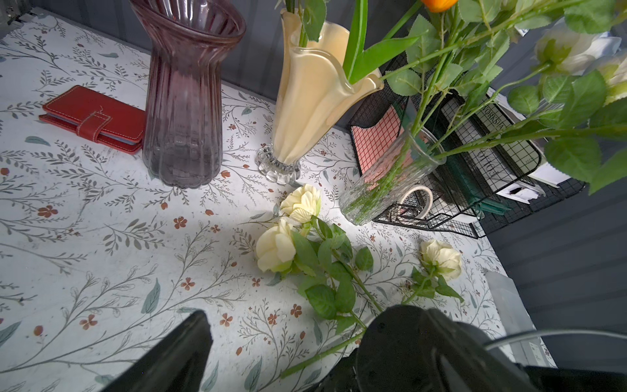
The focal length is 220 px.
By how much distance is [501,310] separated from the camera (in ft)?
1.67

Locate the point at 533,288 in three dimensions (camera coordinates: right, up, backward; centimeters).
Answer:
(60.0, -23.8, -59.8)

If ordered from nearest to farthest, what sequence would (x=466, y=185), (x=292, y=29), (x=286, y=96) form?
(x=292, y=29) → (x=286, y=96) → (x=466, y=185)

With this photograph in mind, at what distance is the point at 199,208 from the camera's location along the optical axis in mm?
320

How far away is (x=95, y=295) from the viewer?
0.23 metres

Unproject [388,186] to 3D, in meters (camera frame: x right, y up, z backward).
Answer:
(0.127, 0.015, -0.372)

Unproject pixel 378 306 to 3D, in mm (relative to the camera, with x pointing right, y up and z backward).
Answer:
(106, -169, -358)

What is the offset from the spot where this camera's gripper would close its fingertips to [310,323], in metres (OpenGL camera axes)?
(-0.004, -0.117, -0.211)

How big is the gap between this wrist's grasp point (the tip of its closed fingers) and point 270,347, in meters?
0.22

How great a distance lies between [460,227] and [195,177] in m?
0.67

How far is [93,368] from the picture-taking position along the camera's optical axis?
0.658ft

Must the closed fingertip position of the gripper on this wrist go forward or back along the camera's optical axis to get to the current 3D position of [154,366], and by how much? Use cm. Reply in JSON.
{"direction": "back", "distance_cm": 3.0}

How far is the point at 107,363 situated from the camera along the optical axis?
20.5 cm

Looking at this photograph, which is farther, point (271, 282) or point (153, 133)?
point (271, 282)

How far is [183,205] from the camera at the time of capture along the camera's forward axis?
0.31 meters

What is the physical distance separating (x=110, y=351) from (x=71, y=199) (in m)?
0.17

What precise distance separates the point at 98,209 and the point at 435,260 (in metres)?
0.56

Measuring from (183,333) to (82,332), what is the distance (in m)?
0.23

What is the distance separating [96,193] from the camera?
0.27 meters

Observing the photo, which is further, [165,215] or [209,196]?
[209,196]

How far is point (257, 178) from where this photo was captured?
0.40 metres

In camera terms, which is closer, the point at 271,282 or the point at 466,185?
the point at 271,282

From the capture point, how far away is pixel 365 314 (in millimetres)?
353

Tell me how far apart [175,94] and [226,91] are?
27.8cm

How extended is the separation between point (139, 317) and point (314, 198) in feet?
0.85

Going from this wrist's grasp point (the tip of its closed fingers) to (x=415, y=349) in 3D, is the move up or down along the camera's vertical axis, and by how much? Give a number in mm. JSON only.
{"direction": "down", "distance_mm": 33}

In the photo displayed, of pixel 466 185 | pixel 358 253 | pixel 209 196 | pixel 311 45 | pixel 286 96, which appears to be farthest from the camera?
pixel 466 185
